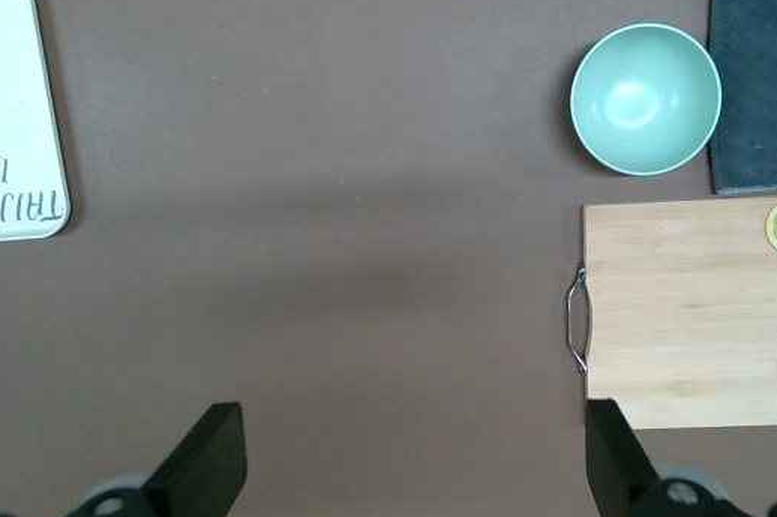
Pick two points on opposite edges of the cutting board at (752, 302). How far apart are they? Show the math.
Actual span ~ 23.6 cm
Edges: (751, 198), (755, 424)
Apparent span = sqrt((755 - 751)**2 + (424 - 198)**2) = 226 px
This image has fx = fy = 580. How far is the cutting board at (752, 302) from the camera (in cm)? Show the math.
Depth = focal length * actual span / apparent span = 580 * 23.6 / 226 = 60.6 cm
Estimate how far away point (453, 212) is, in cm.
58.4
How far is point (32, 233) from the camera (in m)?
0.594
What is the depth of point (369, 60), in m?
0.566
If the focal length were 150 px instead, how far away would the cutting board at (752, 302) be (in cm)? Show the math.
Depth = focal length * actual span / apparent span = 150 * 23.6 / 226 = 15.7 cm
